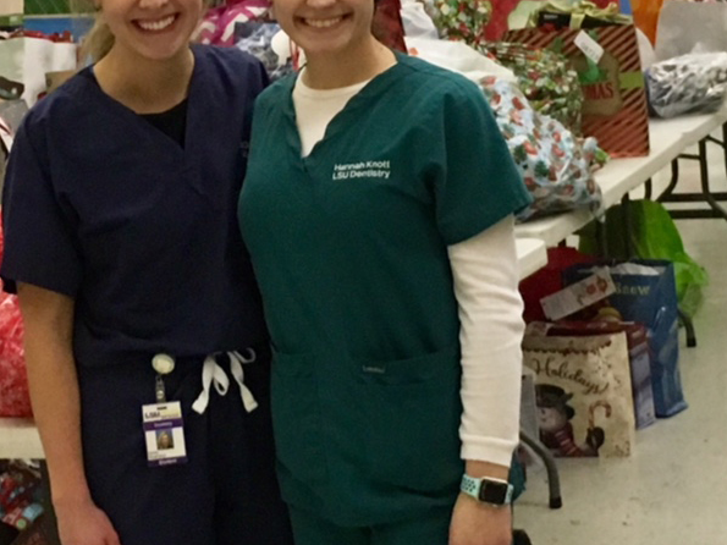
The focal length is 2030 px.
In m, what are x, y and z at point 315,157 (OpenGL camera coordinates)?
(-0.05, 0.12, -2.12)

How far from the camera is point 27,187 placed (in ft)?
7.40

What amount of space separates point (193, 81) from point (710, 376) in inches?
146

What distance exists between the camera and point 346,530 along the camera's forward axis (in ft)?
7.12

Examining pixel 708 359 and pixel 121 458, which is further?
pixel 708 359

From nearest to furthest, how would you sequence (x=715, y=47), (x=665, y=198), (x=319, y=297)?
(x=319, y=297)
(x=715, y=47)
(x=665, y=198)

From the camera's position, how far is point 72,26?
565 centimetres

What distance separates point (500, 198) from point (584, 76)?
303 centimetres

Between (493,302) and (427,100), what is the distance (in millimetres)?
218

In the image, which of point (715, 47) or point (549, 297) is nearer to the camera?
point (549, 297)

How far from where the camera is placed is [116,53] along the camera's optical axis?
2.28 metres

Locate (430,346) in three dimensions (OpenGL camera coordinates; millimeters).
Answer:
(70, -77, -2116)

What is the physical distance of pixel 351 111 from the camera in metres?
2.11

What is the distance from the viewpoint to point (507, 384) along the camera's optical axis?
2.10 m

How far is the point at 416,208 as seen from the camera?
209 cm

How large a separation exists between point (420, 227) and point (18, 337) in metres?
1.02

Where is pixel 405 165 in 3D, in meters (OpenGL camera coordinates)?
(0.04, 0.11, -2.07)

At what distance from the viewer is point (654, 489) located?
4.71 meters

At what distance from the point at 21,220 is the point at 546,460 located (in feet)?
8.35

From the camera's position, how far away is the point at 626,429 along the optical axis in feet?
16.4

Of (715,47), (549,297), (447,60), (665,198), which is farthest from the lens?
(665,198)

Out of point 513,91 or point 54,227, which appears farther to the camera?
point 513,91

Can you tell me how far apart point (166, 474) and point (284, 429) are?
6.3 inches
